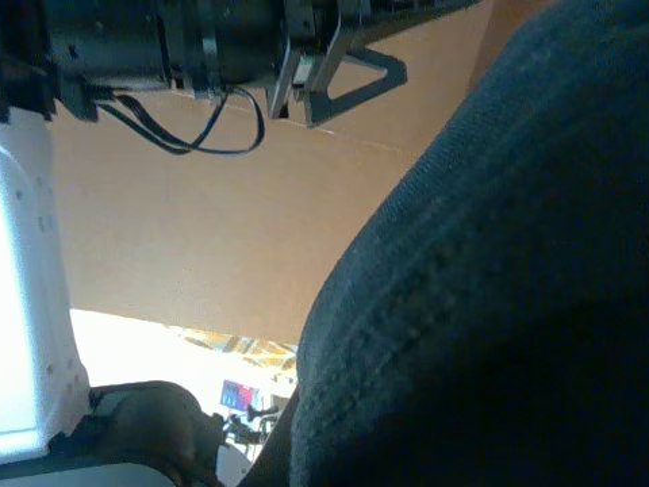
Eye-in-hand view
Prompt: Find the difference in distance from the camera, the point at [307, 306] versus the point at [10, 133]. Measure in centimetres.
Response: Just about 62.1 centimeters.

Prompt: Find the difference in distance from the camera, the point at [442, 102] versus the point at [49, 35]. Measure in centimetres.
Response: Just about 52.1 centimeters.

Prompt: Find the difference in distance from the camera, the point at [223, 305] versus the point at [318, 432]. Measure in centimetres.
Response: Just about 73.4 centimeters.

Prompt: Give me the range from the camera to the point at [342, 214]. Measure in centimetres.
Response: Depth: 77.3 centimeters.

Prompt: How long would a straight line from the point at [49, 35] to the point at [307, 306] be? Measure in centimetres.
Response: 67.1 centimeters or so.

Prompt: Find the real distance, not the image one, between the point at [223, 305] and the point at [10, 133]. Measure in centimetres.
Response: 61.9 centimeters or so.

